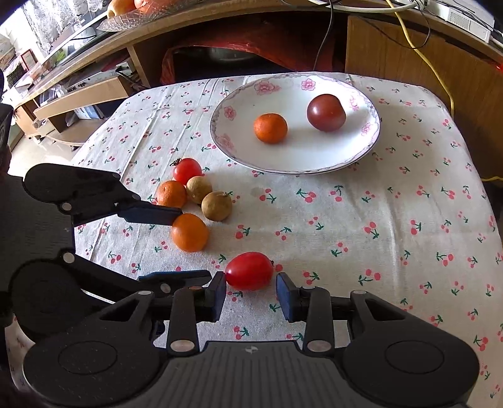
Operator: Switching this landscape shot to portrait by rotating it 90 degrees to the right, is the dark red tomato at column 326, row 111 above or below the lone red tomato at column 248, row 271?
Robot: below
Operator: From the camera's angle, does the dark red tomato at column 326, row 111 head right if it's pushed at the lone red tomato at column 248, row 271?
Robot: no
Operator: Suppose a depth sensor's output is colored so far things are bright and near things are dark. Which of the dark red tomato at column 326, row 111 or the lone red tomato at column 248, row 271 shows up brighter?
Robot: the dark red tomato
